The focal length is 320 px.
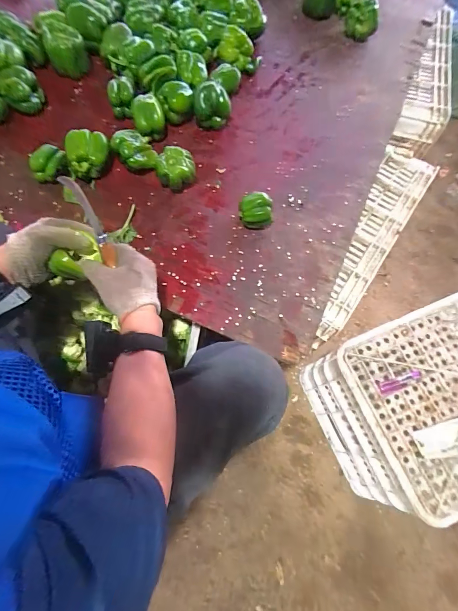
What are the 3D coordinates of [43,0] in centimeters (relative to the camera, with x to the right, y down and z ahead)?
(-47.9, -78.9, 85.6)

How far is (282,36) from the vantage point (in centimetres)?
83.0

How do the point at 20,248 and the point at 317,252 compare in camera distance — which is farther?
the point at 317,252

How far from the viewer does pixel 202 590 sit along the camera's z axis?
0.71 metres

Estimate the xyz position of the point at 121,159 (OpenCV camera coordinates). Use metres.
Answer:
(-0.217, -0.296, 0.663)

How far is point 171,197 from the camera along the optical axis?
66.7 centimetres

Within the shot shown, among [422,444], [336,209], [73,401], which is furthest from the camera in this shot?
[336,209]

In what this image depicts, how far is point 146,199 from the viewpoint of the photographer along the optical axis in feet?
2.18

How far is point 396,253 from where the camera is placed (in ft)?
3.40

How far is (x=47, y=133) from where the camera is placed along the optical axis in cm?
70.2

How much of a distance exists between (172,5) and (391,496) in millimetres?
1157

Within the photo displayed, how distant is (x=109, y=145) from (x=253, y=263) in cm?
36.5

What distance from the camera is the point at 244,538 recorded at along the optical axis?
741 mm

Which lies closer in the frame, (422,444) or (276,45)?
(422,444)

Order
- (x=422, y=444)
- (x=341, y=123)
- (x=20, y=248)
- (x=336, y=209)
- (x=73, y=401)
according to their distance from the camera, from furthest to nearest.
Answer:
1. (x=341, y=123)
2. (x=336, y=209)
3. (x=422, y=444)
4. (x=20, y=248)
5. (x=73, y=401)

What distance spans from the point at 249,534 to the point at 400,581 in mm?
356

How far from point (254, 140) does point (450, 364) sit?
0.62 metres

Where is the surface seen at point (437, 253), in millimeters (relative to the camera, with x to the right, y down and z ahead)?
(670, -168, 1038)

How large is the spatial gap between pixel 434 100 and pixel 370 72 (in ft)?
0.62

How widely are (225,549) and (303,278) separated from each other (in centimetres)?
64.0

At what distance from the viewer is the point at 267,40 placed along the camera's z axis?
32.49 inches

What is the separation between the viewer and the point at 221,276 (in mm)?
603
